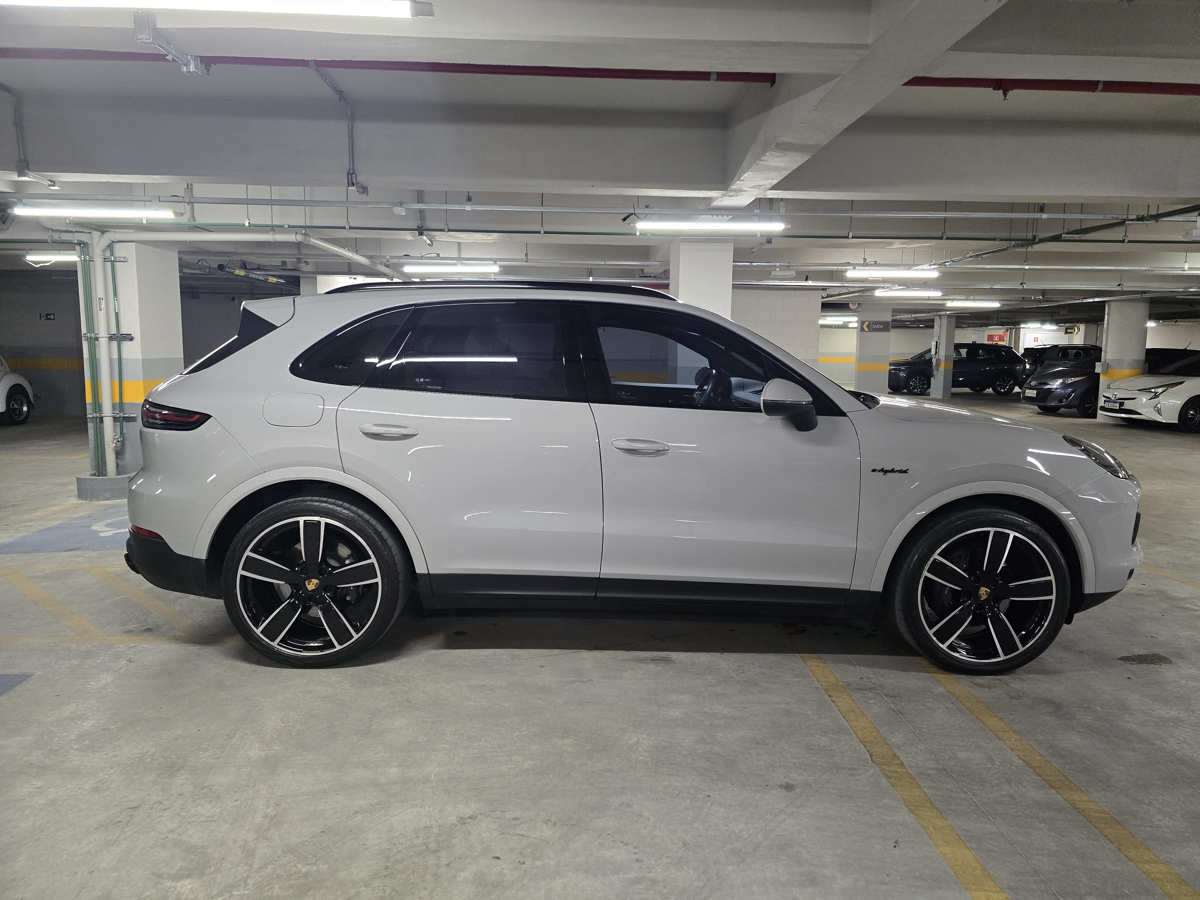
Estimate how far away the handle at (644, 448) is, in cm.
336.1
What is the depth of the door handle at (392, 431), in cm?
332.4
